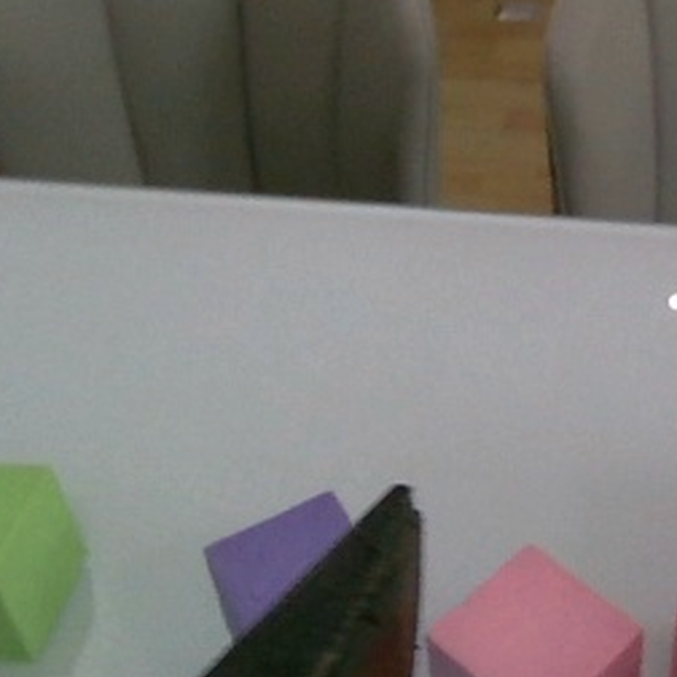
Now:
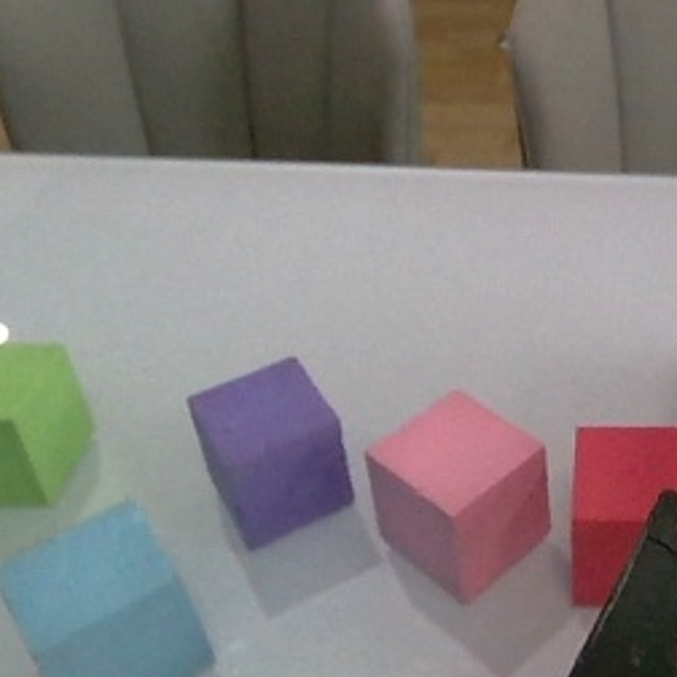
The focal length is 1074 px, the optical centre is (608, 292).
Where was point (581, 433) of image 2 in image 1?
out of view
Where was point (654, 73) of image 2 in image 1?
out of view
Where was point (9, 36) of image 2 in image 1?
out of view
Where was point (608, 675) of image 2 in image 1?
on the gripper
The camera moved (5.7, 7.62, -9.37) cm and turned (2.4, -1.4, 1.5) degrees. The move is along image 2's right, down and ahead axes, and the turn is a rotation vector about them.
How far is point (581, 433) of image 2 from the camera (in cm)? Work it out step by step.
Same point in image 1: out of view, so can't triangulate
Depth ≈ 50.8 cm
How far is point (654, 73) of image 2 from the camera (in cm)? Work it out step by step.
Same point in image 1: out of view, so can't triangulate
Depth ≈ 110.5 cm
